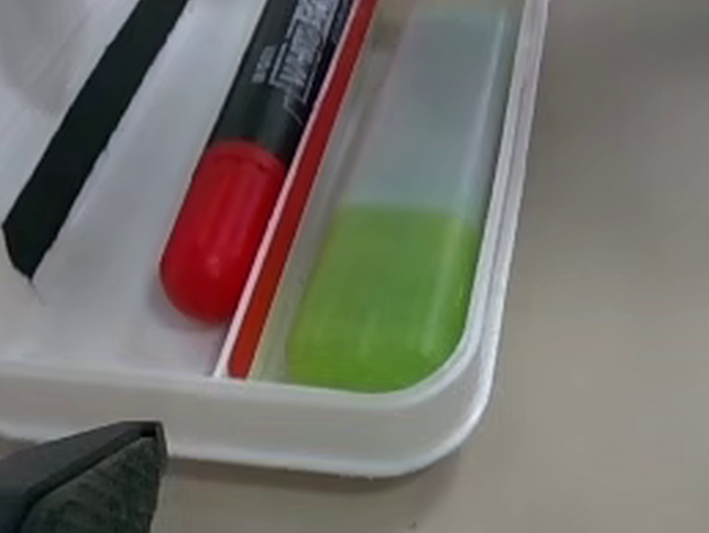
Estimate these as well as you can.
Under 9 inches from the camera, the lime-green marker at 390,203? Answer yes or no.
yes
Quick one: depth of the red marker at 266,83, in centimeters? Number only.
20.0
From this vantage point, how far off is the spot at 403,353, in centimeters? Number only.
15.4
